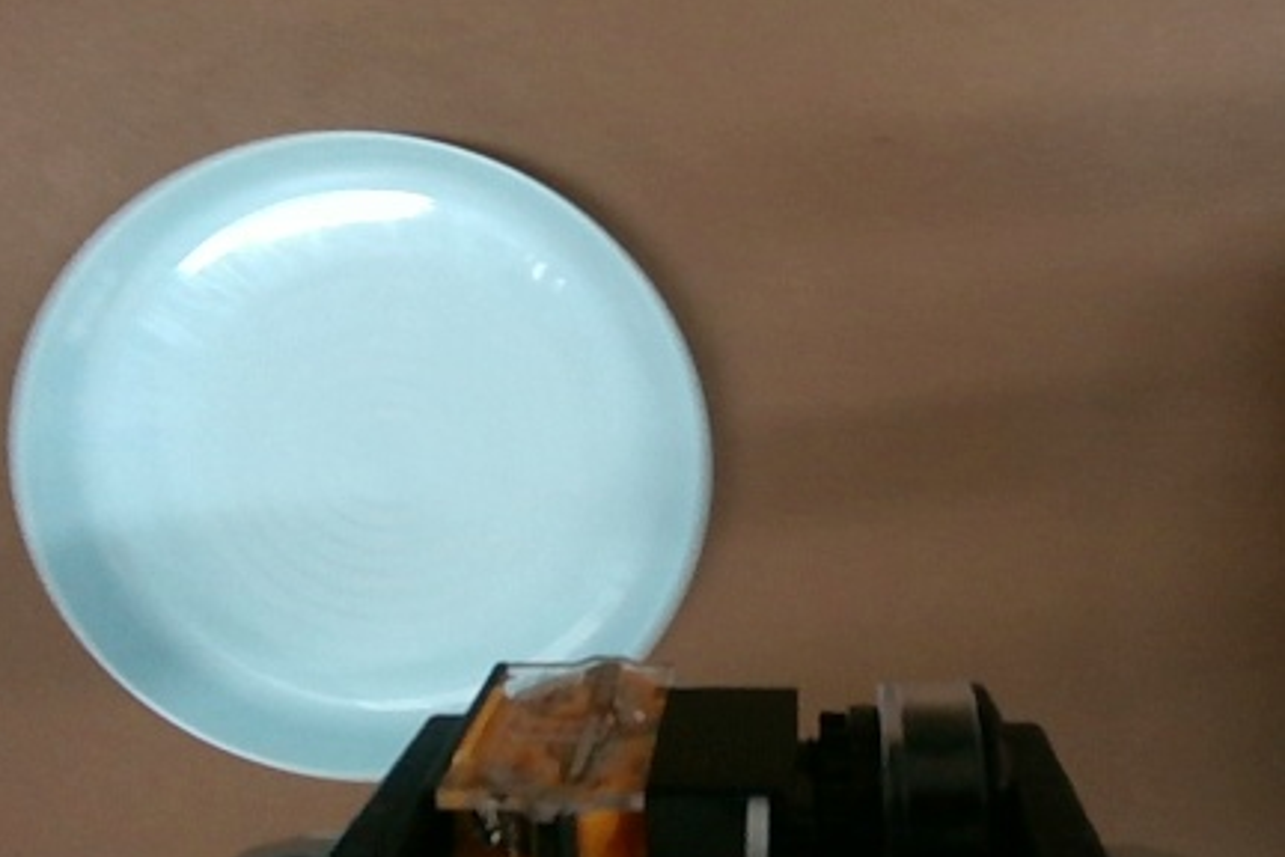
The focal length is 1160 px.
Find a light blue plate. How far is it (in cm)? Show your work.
Pixel: (364, 438)
Opposite edges: (46, 579), (657, 300)
Span in the image = sqrt((657 - 46)^2 + (579 - 300)^2) = 672 px
True span ≈ 18.2 cm
Distance = focal length * true span / span in the image = 1160 * 18.2 / 672 = 31.4 cm
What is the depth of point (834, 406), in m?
0.353
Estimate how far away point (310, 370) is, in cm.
32.4
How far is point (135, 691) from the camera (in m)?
0.318
